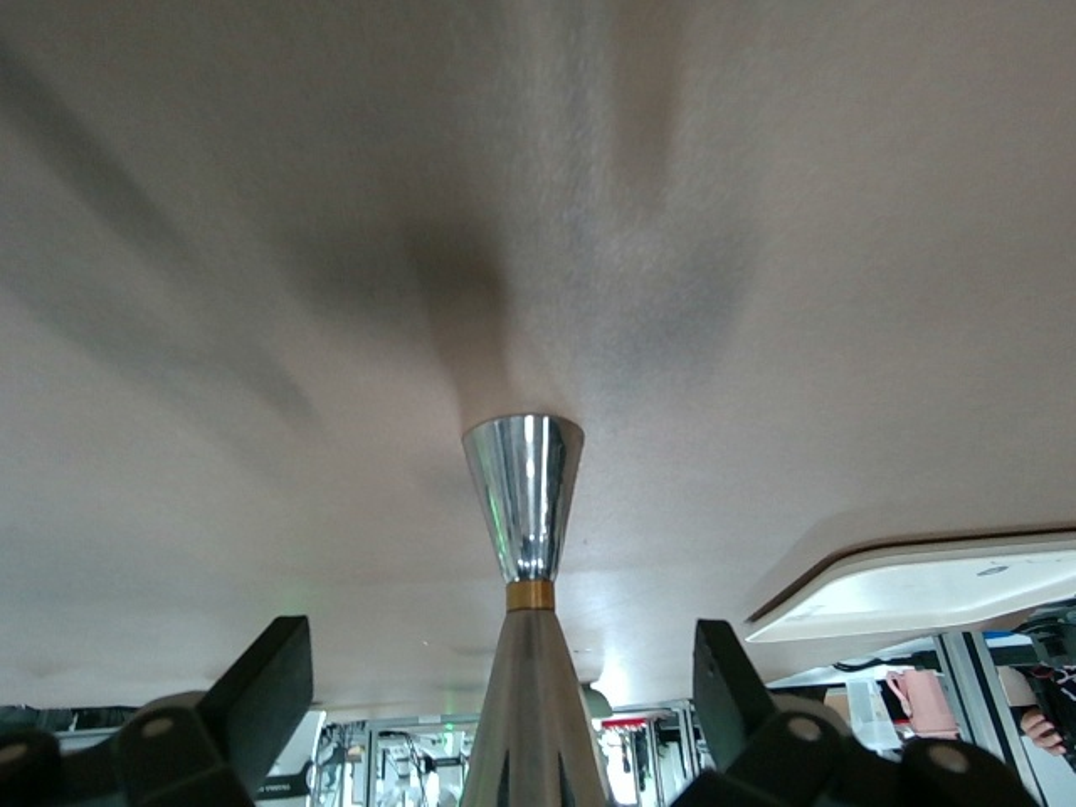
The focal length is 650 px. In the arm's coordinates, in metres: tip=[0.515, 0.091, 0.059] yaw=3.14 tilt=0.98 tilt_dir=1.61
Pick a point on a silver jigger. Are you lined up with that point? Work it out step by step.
Silver jigger: at (535, 757)
Where the gripper would land if lowered vertically: (502, 657)
Error right in the picture ≈ 0.006 m
Error up in the picture ≈ -0.003 m
Picture right, in the arm's axes = (cos(yaw), sin(yaw)) = (cos(3.14), sin(3.14)) = (-1.000, 0.002)
Picture up, in the arm's axes = (-sin(yaw), cos(yaw)) = (-0.002, -1.000)
Move = error right · picture right + error up · picture up = 0.006 · (-1.000, 0.002) + (-0.003) · (-0.002, -1.000) = (-0.006, 0.003) m
Goal = tip + move = (0.515, 0.091) + (-0.006, 0.003) = (0.509, 0.094) m
Distance to move = √((-0.006)² + 0.003²) = 0.007 m
Lined up (within 0.02 m)? 0.007 < 0.02, so yes
